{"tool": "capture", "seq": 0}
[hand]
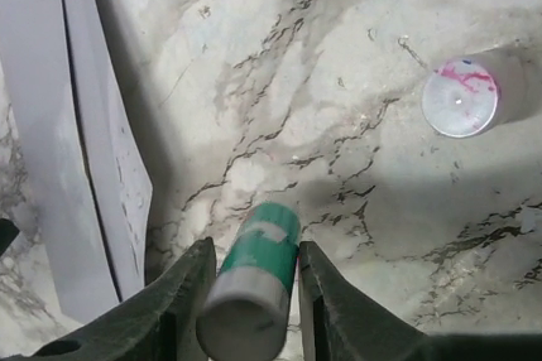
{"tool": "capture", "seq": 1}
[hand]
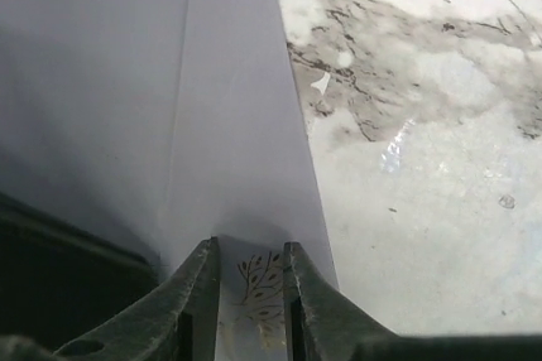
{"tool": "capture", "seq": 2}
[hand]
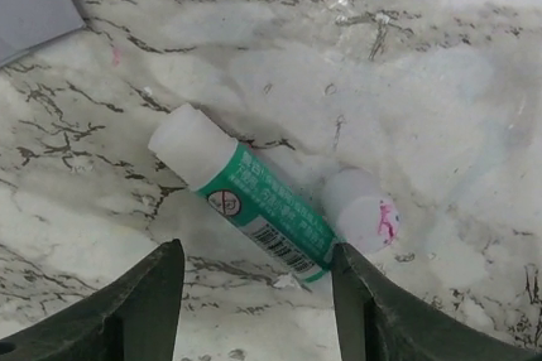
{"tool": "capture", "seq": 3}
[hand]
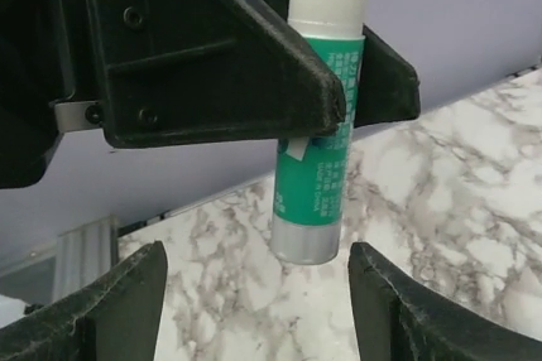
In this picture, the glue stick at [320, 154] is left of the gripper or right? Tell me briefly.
From what I can see, right.

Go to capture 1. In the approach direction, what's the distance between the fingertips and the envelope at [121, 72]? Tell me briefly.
0.040 metres from the fingertips.

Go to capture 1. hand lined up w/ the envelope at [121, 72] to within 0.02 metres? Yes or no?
No.

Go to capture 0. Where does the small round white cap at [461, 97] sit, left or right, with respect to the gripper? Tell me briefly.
right

